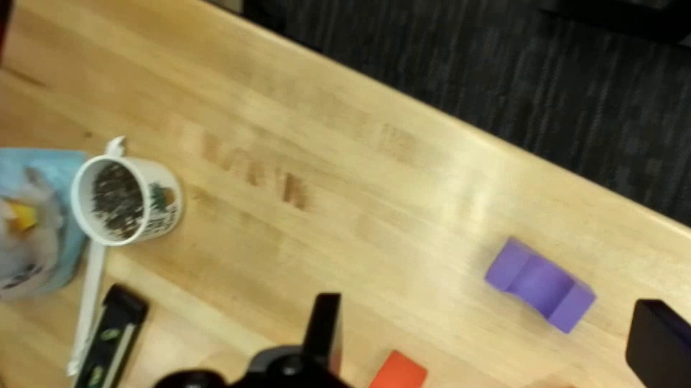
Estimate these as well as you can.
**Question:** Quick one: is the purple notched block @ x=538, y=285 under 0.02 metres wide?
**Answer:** No

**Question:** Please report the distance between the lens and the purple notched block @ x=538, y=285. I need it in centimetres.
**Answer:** 41.7 centimetres from the camera.

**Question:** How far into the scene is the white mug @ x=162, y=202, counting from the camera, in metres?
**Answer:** It's about 0.472 metres away.

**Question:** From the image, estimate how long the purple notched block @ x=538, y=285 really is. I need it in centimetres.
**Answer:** I'd guess 7.7 centimetres.

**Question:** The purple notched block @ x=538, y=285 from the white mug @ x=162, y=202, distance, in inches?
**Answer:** That's roughly 13.1 inches.

